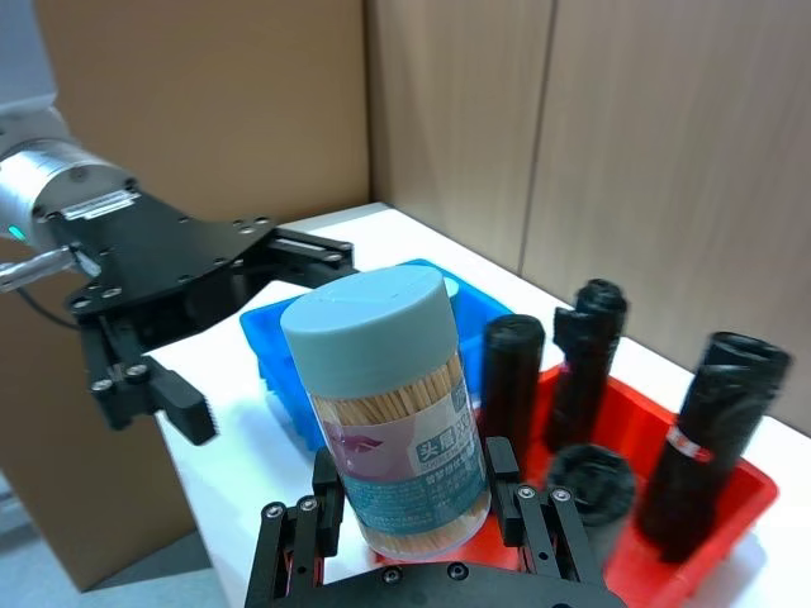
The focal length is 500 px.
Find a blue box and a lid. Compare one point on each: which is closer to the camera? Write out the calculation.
Blue box: pixel (474, 307), depth ~ 54.0 cm
Lid: pixel (375, 329), depth ~ 11.4 cm
Depths: 11.4 < 54.0
Answer: lid
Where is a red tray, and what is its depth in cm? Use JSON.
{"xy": [631, 427], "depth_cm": 41.0}
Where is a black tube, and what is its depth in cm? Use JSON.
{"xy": [741, 370], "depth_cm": 29.3}
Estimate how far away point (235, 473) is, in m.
0.43
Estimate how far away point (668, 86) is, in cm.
47.1
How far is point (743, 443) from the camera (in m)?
0.32
